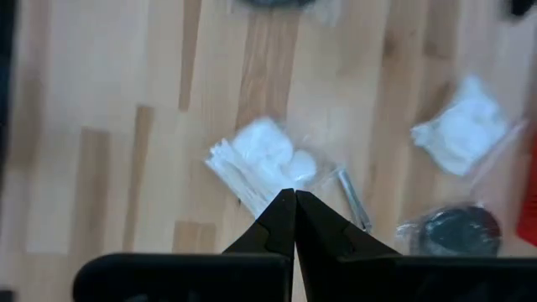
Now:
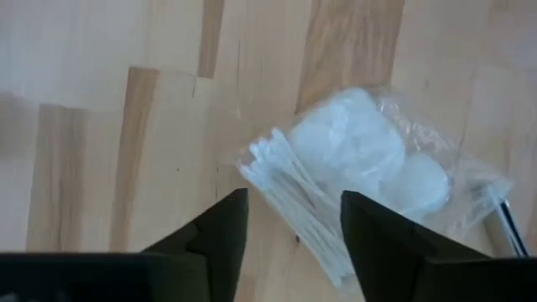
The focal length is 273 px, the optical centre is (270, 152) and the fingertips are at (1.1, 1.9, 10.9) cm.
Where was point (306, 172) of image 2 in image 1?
[242, 162]
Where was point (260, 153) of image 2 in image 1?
[216, 152]
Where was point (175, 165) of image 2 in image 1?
[167, 162]
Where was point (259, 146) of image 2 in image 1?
[215, 148]
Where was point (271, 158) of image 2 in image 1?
[222, 155]
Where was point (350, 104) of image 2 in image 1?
[261, 127]
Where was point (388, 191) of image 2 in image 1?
[281, 170]
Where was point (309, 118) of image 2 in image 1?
[241, 134]
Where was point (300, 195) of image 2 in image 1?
[239, 175]
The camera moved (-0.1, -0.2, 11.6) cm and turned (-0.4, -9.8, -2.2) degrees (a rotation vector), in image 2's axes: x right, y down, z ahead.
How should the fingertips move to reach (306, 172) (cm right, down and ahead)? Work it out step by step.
Match in image 1: (242, 162)
Lens distortion: small
Corrected for the turn = (242, 162) rotated by (0.4, 9.8, 2.2) degrees = (288, 160)
Shift in x = 288 - 306 = -18 px
Pixels from centre = 288 - 270 = 18 px
Depth = (focal length * move right - pixels from centre * move ahead) / shift = (273 * (-0.1) - 18 * 11.6) / (-18) = (-27.3 - 208.8) / (-18) = -236.1 / (-18) = 13.1 cm
Right of the camera = (x - centre x) * depth / focal length = (306 - 270) * 13.1 / 273 = 1.7 cm
Down from the camera = (y - centre y) * depth / focal length = (172 - 152) * 13.1 / 273 = 1.0 cm
Offset = (right, down, depth) - fingertips = (1.7, 1.0, 13.1) - (1.1, 1.9, 10.9) = (0.6, -0.9, 2.2) cm
Is that point where the fingertips would close? no
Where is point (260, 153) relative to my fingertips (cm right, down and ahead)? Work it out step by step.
Match in image 1: (216, 152)
Lens distortion: small
Corrected for the turn = (216, 152) rotated by (0.4, 9.8, 2.2) degrees = (263, 149)
Shift in y = 149 - 153 = -4 px, too small to triangulate
Estimated depth: about 12.6 cm
Right of the camera = (x - centre x) * depth / focal length = (260 - 270) * 12.6 / 273 = -0.5 cm
Down from the camera = (y - centre y) * depth / focal length = (153 - 152) * 12.6 / 273 = 0.0 cm
Offset = (right, down, depth) - fingertips = (-0.5, 0.0, 12.6) - (1.1, 1.9, 10.9) = (-1.6, -1.9, 1.7) cm
Is that point where the fingertips would close? no
